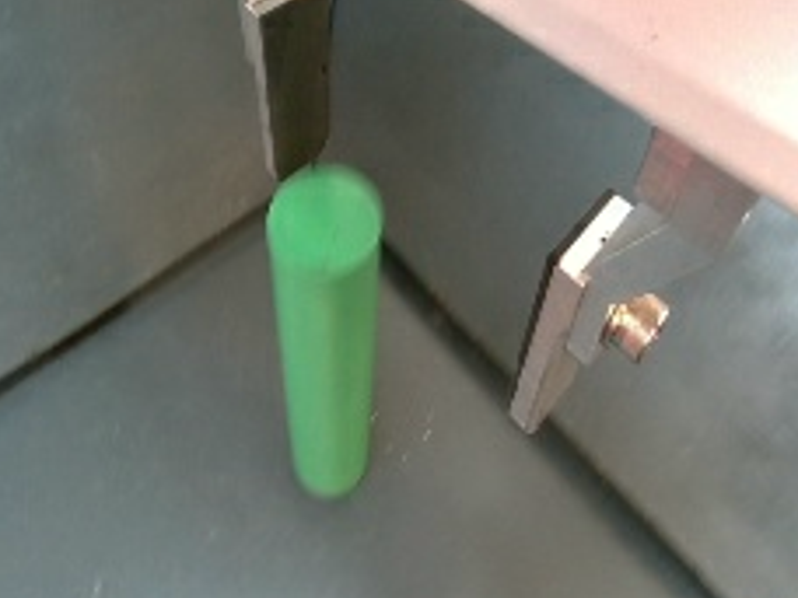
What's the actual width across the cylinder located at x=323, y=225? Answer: 30 millimetres
